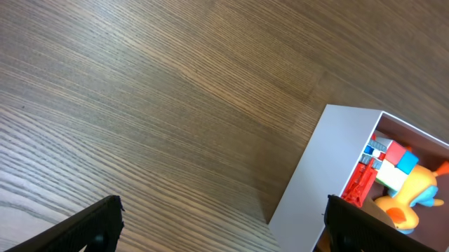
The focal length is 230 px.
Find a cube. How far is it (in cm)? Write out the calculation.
Location: (409, 160)
Edge pixels: (402, 171), (413, 155)
Apparent span = sqrt((413 - 402)^2 + (171 - 155)^2) = 19 px
Actual span: about 2.5 cm
Distance from the camera = focal length * actual span / apparent span = 230 * 2.5 / 19 = 30.3 cm
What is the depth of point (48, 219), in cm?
27.2
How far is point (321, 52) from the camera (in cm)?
29.3
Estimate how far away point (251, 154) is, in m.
0.299
